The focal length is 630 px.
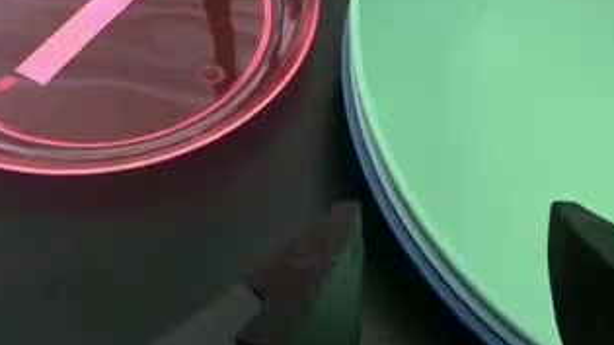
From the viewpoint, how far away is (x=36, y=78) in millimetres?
228

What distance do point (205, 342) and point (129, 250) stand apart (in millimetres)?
145

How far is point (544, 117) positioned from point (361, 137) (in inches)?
3.05

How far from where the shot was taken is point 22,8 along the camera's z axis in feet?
0.80

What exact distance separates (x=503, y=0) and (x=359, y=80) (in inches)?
3.98

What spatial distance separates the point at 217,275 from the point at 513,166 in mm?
105

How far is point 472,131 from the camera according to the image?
0.719ft

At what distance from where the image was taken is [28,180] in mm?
211

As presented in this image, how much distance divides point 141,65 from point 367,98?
0.307 feet

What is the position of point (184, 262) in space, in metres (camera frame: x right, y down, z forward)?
(-0.036, 0.027, 0.201)

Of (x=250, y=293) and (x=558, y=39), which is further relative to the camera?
(x=558, y=39)

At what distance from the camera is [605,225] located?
0.09m

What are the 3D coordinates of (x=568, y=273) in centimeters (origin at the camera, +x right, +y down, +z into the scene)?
(3.9, 1.5, 9.1)

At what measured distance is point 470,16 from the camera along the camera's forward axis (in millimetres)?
243

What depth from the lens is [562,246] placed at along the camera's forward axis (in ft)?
0.31

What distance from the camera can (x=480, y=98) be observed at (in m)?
0.23

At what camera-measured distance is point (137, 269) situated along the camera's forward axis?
0.20m

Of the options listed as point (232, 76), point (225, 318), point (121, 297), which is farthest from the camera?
point (232, 76)

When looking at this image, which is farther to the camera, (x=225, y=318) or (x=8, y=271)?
(x=8, y=271)

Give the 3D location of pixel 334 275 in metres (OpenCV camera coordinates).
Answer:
(0.004, 0.013, 0.078)

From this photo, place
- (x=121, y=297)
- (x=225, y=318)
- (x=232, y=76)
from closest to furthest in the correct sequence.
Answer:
(x=225, y=318), (x=121, y=297), (x=232, y=76)

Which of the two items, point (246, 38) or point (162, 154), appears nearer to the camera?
point (162, 154)

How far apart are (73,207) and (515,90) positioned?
15.8 centimetres
